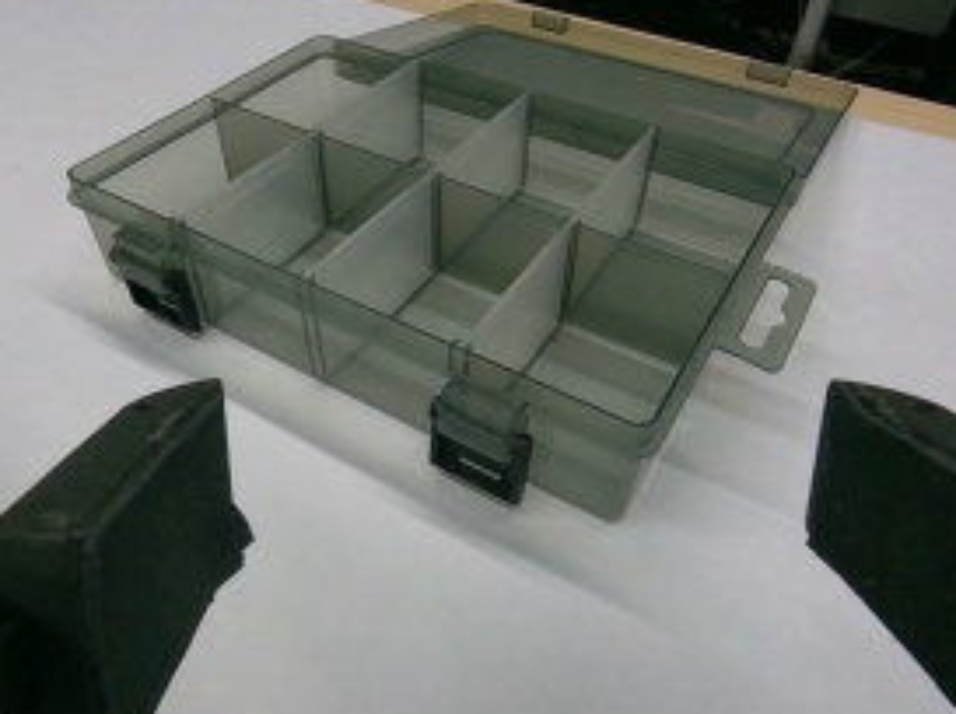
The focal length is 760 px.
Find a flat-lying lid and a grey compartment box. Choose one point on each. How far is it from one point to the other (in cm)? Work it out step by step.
Flat-lying lid: pixel (751, 106), depth ~ 35.1 cm
Grey compartment box: pixel (463, 208), depth ~ 24.1 cm
Gap in the image plane ~ 15.2 cm
Depth gap = 35.1 - 24.1 = 11.0 cm
Straight-line distance = sqrt(gap in the image plane**2 + depth gap**2) = sqrt(15.2**2 + 11.0**2) = 18.8 cm
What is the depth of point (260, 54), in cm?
39.5
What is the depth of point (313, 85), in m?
0.32
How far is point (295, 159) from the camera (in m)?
0.25
